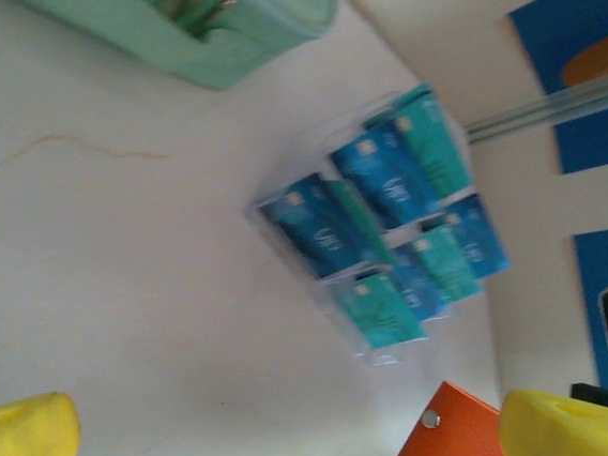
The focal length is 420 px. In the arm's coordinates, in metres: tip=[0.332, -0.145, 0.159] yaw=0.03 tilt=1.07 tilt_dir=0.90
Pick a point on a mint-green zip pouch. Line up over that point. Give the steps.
Mint-green zip pouch: at (211, 42)
Where the gripper would land: (37, 399)
Gap right in the picture ≈ 0.037 m
Gap up in the picture ≈ 0.179 m
Picture right, in the arm's axes = (cos(yaw), sin(yaw)) = (cos(0.03), sin(0.03)) = (1.000, 0.030)
Picture up, in the arm's axes = (-sin(yaw), cos(yaw)) = (-0.030, 1.000)
Move = gap right · picture right + gap up · picture up = 0.037 · (1.000, 0.030) + 0.179 · (-0.030, 1.000) = (0.032, 0.180) m
Goal = tip + move = (0.332, -0.145) + (0.032, 0.180) = (0.364, 0.035) m
Distance to move = √(0.032² + 0.180²) = 0.183 m
Lined up before moving (within 0.02 m)? 0.183 ≥ 0.02, so no
